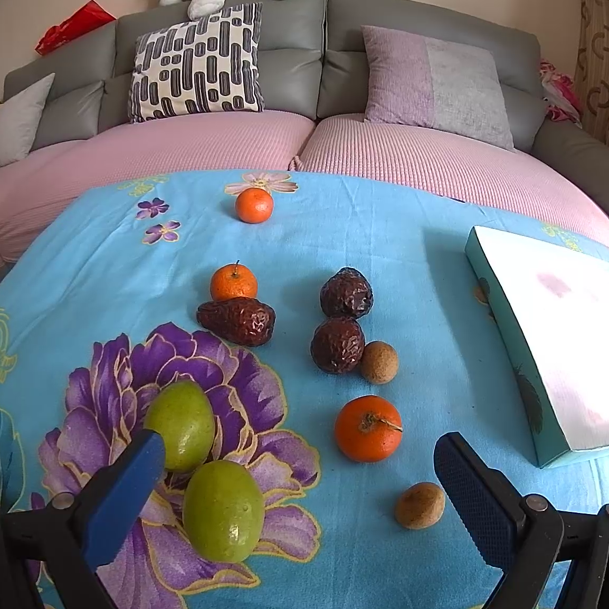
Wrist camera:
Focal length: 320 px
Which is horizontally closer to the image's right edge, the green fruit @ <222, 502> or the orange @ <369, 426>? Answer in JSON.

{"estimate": "the orange"}

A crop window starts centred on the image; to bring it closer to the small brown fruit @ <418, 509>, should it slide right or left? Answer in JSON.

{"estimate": "right"}

